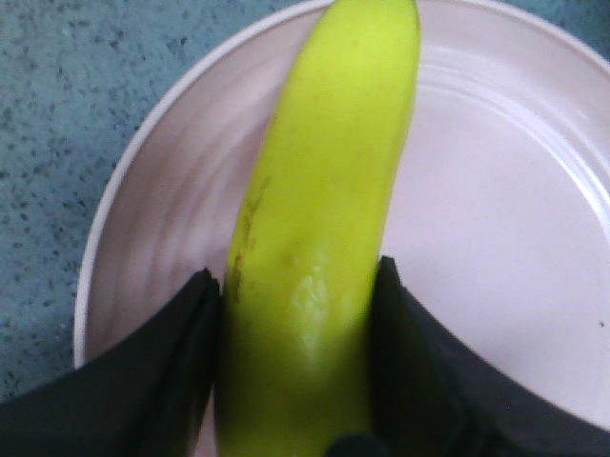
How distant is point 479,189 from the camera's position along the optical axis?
159 mm

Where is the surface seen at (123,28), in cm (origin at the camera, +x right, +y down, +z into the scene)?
(-6.1, -6.0, 15.9)

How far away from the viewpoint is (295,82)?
12.9 cm

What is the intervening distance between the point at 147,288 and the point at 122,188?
29 mm

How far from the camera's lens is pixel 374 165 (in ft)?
0.396

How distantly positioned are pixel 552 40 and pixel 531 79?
1.3 centimetres

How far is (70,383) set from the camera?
71 mm

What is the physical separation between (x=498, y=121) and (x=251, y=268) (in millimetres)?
104

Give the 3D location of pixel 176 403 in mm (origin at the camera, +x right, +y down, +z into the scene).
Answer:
(-23, 34, 82)

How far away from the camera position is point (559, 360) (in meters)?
0.152

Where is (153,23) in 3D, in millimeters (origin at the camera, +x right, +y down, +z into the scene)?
(-52, -63, 160)

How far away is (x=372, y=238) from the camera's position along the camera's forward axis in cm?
11.7

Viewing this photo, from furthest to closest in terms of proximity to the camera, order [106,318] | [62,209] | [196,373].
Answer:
[62,209]
[106,318]
[196,373]

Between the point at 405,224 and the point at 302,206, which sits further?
the point at 405,224

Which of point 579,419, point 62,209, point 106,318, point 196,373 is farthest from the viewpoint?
point 62,209

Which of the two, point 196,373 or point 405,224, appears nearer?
point 196,373

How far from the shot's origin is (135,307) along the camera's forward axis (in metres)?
0.127

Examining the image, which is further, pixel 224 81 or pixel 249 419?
pixel 224 81

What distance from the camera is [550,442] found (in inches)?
2.45

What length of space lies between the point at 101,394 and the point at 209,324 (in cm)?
3.7

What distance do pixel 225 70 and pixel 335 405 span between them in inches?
3.72

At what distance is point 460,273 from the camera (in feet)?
0.504

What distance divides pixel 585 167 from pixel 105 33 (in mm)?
168
